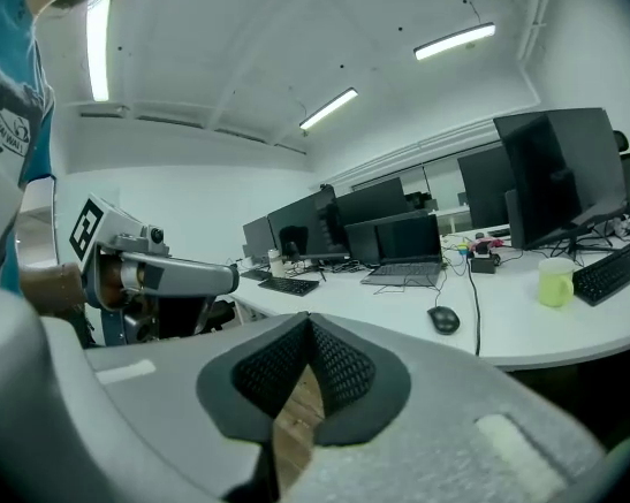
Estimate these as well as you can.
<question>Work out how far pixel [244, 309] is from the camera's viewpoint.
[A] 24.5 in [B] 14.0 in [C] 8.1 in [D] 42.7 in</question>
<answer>D</answer>
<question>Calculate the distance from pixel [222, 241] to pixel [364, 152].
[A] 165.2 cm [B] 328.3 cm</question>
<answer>B</answer>
